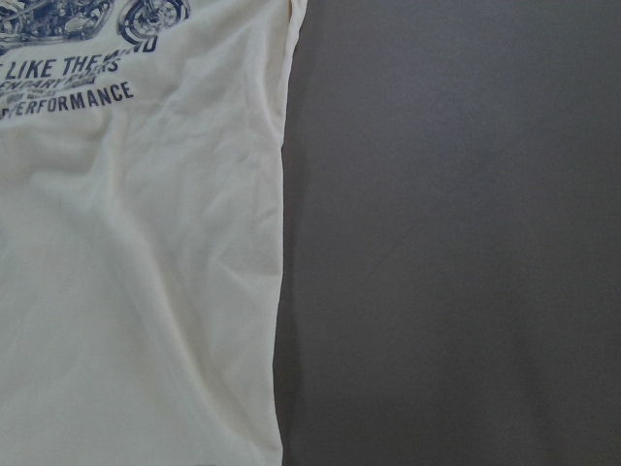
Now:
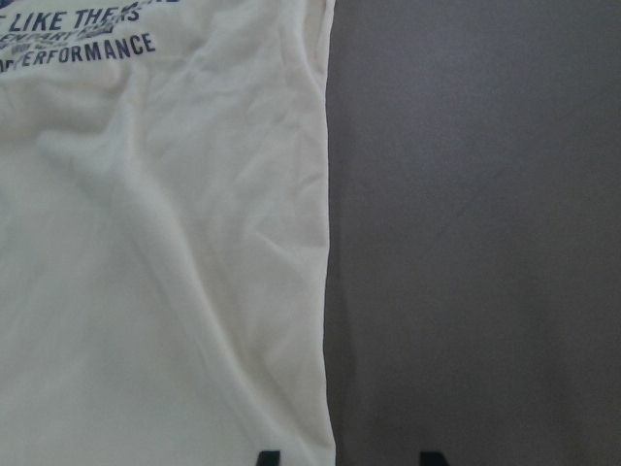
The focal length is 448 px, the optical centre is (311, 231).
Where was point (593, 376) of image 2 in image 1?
[506, 388]
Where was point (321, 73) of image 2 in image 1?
[280, 115]
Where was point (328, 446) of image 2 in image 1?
[276, 449]
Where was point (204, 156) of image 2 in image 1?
[175, 194]
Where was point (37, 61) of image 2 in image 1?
[28, 111]
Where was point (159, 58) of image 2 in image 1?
[137, 103]
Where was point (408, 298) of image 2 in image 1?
[349, 320]
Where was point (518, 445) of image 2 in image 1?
[438, 448]
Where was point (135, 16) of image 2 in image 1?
[114, 67]
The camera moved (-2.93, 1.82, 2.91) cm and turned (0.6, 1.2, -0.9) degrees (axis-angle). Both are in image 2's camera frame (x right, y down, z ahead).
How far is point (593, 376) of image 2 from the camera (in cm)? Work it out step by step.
Same point in image 1: (506, 388)
Lens distortion: small
Corrected for the turn = (506, 388) rotated by (-0.6, -1.2, 0.9) degrees = (493, 395)
Shift in x = 493 - 593 = -100 px
Pixels from centre = 493 - 311 = 182 px
Depth = (focal length · move right - pixels from centre · move ahead) / shift = (448 · (-2.93) - 182 · 2.91) / (-100) = (-1312.64 - 529.62) / (-100) = -1842.26 / (-100) = 18.4 cm
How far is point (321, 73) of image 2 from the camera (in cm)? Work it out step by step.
Same point in image 1: (280, 115)
Lens distortion: small
Corrected for the turn = (280, 115) rotated by (-0.6, -1.2, 0.9) degrees = (272, 119)
Shift in x = 272 - 321 = -49 px
Pixels from centre = 272 - 311 = -39 px
Depth = (focal length · move right - pixels from centre · move ahead) / shift = (448 · (-2.93) - (-39) · 2.91) / (-49) = (-1312.64 - (-113.49)) / (-49) = -1199.15 / (-49) = 24.5 cm
